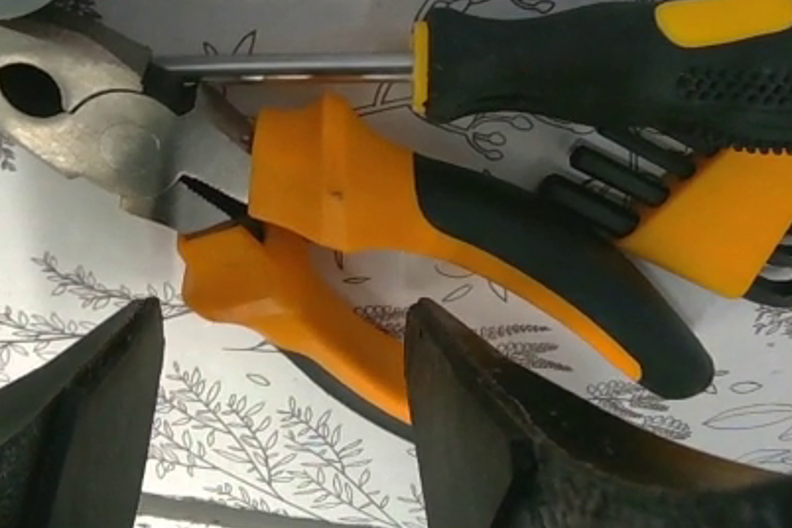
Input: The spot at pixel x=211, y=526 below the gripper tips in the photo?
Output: Yes.
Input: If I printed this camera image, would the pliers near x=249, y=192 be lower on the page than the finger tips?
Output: No.
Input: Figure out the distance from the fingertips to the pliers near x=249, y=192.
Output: Distance is 33 mm.
